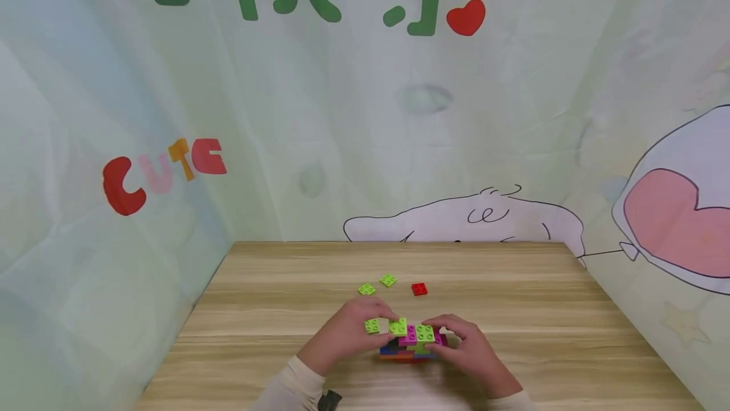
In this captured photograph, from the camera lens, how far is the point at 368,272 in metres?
0.721

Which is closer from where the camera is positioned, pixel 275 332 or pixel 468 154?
pixel 275 332

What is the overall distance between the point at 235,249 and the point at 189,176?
0.851 feet

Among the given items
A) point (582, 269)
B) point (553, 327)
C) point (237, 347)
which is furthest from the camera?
point (582, 269)

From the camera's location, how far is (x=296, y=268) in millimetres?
718

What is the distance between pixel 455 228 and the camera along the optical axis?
0.812 metres

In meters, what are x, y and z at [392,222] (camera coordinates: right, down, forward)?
(0.045, 0.053, 0.791)

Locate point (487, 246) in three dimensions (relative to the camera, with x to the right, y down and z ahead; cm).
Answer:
(33.1, 13.3, 82.7)

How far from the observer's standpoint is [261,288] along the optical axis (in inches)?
26.16

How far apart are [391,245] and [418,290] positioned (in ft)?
0.590

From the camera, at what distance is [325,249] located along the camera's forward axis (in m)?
0.782

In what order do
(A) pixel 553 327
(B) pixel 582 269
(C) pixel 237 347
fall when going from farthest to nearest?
1. (B) pixel 582 269
2. (A) pixel 553 327
3. (C) pixel 237 347

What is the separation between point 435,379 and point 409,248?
360mm

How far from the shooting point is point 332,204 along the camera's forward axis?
2.448 ft

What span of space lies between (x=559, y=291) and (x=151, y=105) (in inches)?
38.30

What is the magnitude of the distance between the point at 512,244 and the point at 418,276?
1.085ft

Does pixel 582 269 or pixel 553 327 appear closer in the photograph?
pixel 553 327

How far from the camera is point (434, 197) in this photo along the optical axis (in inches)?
29.13

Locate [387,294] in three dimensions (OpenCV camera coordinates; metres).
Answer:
(0.027, 0.238, 0.675)

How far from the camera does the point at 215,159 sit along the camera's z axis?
25.37 inches

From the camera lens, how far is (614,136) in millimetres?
609

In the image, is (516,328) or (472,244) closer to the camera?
(516,328)

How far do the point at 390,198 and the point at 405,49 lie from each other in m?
0.373
